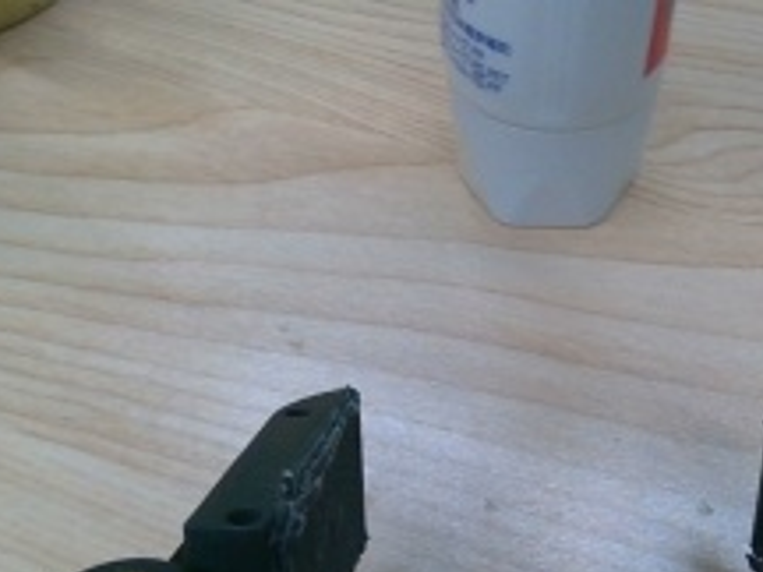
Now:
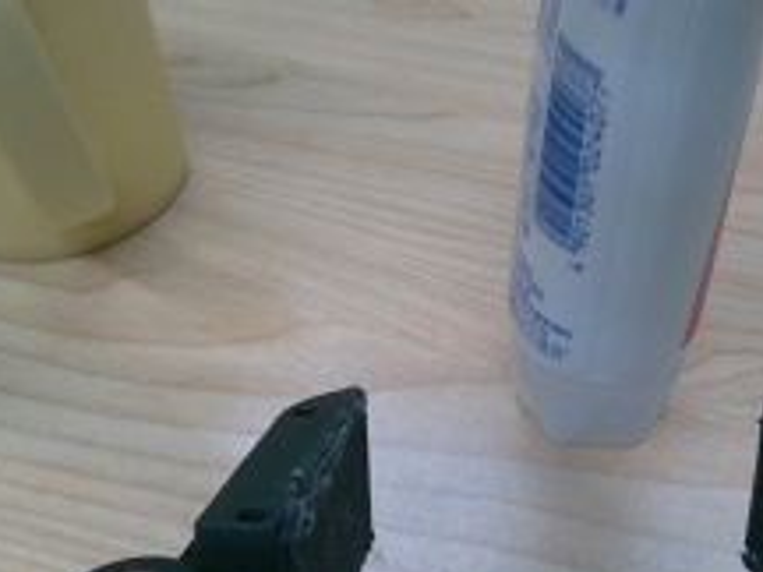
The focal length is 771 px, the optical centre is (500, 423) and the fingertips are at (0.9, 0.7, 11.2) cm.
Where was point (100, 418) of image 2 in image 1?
out of view
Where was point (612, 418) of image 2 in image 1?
[566, 185]
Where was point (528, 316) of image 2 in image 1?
[459, 34]
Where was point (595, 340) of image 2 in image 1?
[538, 58]
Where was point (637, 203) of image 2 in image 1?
out of view
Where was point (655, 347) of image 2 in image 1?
[610, 71]
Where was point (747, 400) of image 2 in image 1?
[726, 178]
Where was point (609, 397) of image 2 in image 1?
[560, 147]
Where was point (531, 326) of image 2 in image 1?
[464, 49]
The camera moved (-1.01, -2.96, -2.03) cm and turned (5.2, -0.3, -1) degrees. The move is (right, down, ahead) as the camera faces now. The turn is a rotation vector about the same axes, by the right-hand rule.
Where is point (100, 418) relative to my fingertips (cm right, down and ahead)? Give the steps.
Same point in image 1: out of view, so can't triangulate
Depth ≈ 17.8 cm
Right of the camera = (x - centre x) × depth / focal length = (100 - 500) × 17.8 / 771 = -9.2 cm
Down from the camera = (y - centre y) × depth / focal length = (418 - 423) × 17.8 / 771 = -0.1 cm
From the fingertips = (right, down, depth) - fingertips = (-9.2, -0.1, 17.8) - (0.9, 0.7, 11.2) = (-10.1, -0.8, 6.6) cm
Is that point where the fingertips would close? no
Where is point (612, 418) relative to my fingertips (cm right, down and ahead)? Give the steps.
Same point in image 1: (566, 185)
Lens distortion: small
With the camera's turn undone = (566, 185) rotated by (-5.2, 0.3, 1) degrees = (572, 261)
Disparity in y = 261 - 418 = -157 px
Pixels from centre = 261 - 423 = -162 px
Depth = (focal length × move down - pixels from centre × move ahead) / disparity = (771 × (-2.96) - (-162) × (-2.03)) / (-157) = (-2282.16 - 328.86) / (-157) = -2611.02 / (-157) = 16.6 cm
Right of the camera = (x - centre x) × depth / focal length = (612 - 500) × 16.6 / 771 = 2.4 cm
Down from the camera = (y - centre y) × depth / focal length = (418 - 423) × 16.6 / 771 = -0.1 cm
From the fingertips = (right, down, depth) - fingertips = (2.4, -0.1, 16.6) - (0.9, 0.7, 11.2) = (1.5, -0.8, 5.4) cm
Is that point where the fingertips would close? no
